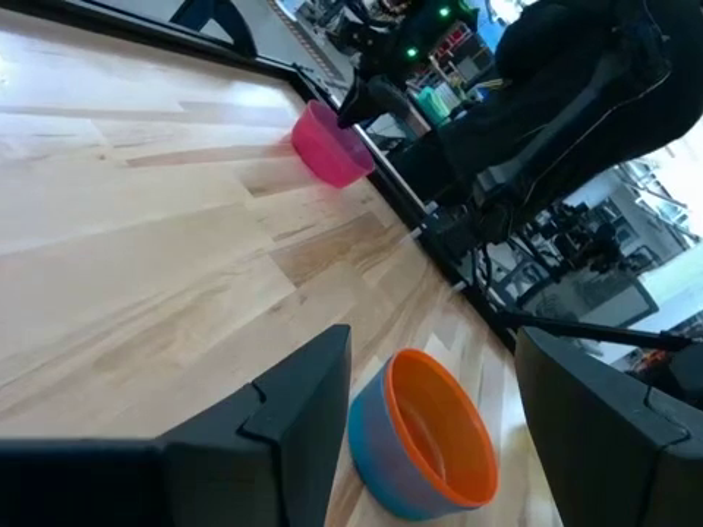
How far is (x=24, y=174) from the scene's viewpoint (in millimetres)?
287

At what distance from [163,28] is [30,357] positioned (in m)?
0.378

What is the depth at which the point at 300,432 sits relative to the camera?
0.235ft

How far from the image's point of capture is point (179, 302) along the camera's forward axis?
30.9 cm

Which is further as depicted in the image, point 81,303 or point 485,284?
point 485,284

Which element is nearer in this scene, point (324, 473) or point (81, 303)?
point (324, 473)

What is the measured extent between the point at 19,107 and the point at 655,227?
489.9cm

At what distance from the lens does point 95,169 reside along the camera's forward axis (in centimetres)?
32.6

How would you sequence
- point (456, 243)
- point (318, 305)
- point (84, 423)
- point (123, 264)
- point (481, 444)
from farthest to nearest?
1. point (456, 243)
2. point (318, 305)
3. point (481, 444)
4. point (123, 264)
5. point (84, 423)

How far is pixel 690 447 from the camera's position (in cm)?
5.2

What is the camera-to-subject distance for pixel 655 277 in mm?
3937

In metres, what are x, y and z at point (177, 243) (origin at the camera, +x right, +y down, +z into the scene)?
(-0.118, -0.014, 0.338)

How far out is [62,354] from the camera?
0.242m

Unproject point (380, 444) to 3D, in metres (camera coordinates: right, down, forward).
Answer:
(0.019, 0.116, 0.302)

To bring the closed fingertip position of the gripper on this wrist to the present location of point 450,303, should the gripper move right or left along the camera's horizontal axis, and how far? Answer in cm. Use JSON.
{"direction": "right", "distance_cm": 12.2}

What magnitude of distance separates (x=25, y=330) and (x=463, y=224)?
602mm

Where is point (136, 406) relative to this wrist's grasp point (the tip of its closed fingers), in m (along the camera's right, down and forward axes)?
(-0.129, 0.053, 0.143)

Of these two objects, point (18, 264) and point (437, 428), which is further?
point (437, 428)

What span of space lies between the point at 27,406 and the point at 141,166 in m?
0.193

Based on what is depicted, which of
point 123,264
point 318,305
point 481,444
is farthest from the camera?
point 318,305

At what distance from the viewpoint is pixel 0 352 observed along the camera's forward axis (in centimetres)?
22.5

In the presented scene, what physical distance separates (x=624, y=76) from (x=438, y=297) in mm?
366

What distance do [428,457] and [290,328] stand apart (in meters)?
0.153

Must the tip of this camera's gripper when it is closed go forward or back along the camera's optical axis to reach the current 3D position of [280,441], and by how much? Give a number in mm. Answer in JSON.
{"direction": "back", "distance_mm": 44}

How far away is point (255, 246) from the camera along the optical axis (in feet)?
1.316

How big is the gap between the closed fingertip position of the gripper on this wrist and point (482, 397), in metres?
0.486

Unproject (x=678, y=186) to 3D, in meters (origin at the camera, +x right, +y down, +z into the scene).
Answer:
(3.037, -0.718, 4.105)
